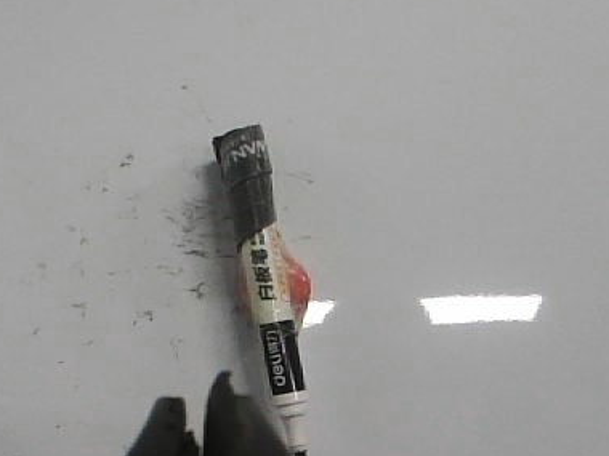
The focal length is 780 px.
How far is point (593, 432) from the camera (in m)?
0.331
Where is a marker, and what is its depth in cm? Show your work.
Pixel: (274, 280)
Endpoints: (231, 132), (307, 396)
Size in the image = sqrt((307 - 231)**2 + (396 - 132)**2) = 275 px
True size ~ 11.3 cm
Depth = focal length * true size / size in the image = 780 * 11.3 / 275 = 32.1 cm
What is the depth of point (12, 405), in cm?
33.5
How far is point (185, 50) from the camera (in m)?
0.347
